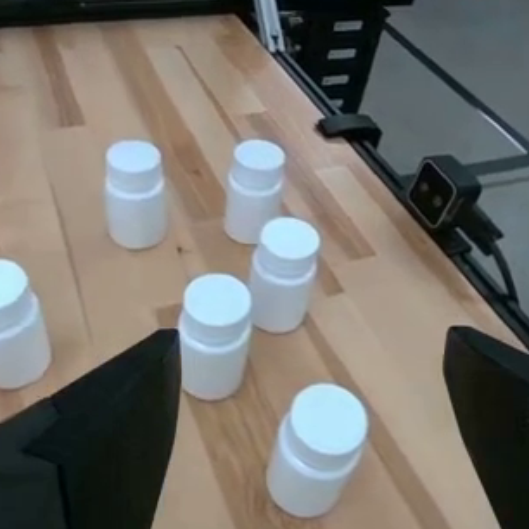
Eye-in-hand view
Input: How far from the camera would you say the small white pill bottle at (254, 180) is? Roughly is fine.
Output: I'd estimate 39 centimeters.
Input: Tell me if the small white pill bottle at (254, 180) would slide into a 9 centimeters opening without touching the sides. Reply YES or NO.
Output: YES.
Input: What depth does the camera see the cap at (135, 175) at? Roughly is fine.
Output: Roughly 37 centimeters.
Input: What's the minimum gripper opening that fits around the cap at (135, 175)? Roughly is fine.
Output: 3 centimeters wide.
